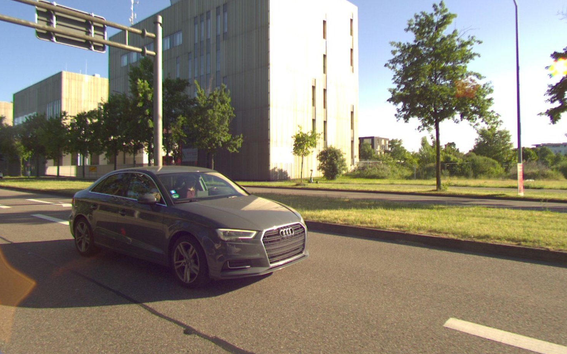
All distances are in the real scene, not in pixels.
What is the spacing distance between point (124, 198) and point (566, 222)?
27.1 ft

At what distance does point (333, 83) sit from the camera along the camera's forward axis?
160 ft

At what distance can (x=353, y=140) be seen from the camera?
52213mm

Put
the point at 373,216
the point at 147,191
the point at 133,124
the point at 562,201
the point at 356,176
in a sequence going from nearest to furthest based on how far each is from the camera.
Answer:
the point at 147,191 < the point at 373,216 < the point at 562,201 < the point at 133,124 < the point at 356,176

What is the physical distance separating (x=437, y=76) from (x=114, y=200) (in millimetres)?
19395

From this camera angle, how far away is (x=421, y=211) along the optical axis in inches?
378

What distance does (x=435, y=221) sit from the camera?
7772 mm

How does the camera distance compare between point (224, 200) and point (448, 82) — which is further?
point (448, 82)

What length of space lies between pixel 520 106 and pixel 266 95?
25.7 meters

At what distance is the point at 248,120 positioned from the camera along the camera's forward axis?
42036 millimetres

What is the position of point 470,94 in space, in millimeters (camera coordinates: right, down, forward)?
(9685, -4122, 19514)

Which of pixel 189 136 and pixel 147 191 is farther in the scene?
pixel 189 136

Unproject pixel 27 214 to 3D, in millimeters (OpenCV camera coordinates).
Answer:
(-7813, 1106, 11816)

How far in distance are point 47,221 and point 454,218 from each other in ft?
33.1

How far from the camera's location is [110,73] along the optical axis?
64.5 meters

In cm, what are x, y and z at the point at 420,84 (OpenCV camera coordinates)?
(730, -479, 2007)

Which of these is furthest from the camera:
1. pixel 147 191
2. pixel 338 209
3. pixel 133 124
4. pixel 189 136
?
pixel 189 136

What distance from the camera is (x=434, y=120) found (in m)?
22.0

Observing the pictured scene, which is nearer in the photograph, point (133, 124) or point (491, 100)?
point (491, 100)

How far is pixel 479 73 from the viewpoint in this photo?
2086 centimetres

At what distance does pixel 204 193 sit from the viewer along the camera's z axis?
6.38 meters

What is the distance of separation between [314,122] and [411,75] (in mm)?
25133

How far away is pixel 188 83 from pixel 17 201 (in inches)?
1214
